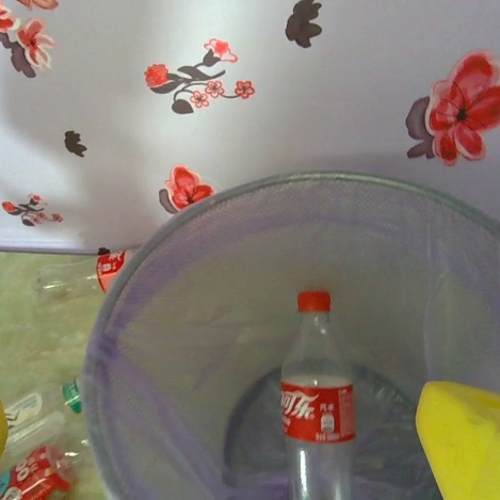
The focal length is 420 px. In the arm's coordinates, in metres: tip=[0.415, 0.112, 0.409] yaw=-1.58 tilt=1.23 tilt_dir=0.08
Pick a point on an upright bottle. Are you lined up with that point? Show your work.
Upright bottle: pixel (317, 404)
Going straight down, the gripper lands: below the picture
Gap right in the picture ≈ 0.024 m
Gap up in the picture ≈ 0.108 m
Picture right, in the arm's axes = (cos(yaw), sin(yaw)) = (cos(-1.58), sin(-1.58)) = (-0.009, -1.000)
Picture up, in the arm's axes = (-sin(yaw), cos(yaw)) = (1.000, -0.009)
Move = gap right × picture right + gap up × picture up = 0.024 × (-0.009, -1.000) + 0.108 × (1.000, -0.009) = (0.108, -0.025) m
New position = tip + move = (0.415, 0.112) + (0.108, -0.025) = (0.523, 0.087) m
Length of the move = √(0.108² + (-0.025)²) = 0.111 m
Lined up (within 0.02 m)? 0.111 ≥ 0.02, so no
